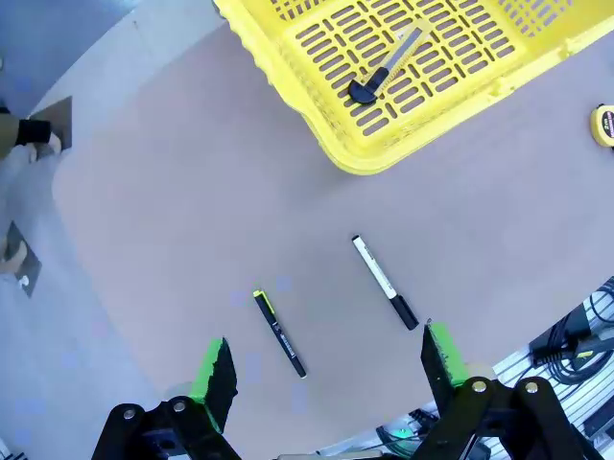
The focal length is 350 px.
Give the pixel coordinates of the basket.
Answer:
[451,106]

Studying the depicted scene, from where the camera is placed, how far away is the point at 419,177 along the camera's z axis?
400 mm

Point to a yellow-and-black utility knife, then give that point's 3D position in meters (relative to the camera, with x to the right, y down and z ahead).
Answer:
[389, 76], at (0.097, -0.185, 0.374)

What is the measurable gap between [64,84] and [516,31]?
1959 millimetres

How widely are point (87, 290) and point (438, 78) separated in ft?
5.685

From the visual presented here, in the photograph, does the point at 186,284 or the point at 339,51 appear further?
the point at 186,284

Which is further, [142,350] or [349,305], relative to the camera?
[142,350]

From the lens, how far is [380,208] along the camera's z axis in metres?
0.410

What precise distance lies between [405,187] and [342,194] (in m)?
0.076

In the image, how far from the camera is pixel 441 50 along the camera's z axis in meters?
0.373

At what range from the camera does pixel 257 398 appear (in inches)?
18.07

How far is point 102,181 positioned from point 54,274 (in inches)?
58.94

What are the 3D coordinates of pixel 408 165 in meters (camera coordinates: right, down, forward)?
(0.122, -0.081, 0.400)

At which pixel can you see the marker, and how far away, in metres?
(384,282), 0.413 metres

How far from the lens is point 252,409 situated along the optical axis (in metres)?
0.462

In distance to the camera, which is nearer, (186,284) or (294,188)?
(294,188)

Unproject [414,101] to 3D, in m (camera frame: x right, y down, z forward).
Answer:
(0.132, -0.160, 0.388)

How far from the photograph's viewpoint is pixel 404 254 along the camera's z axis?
41.2 cm

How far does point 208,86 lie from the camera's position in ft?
1.380

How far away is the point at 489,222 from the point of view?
15.51 inches
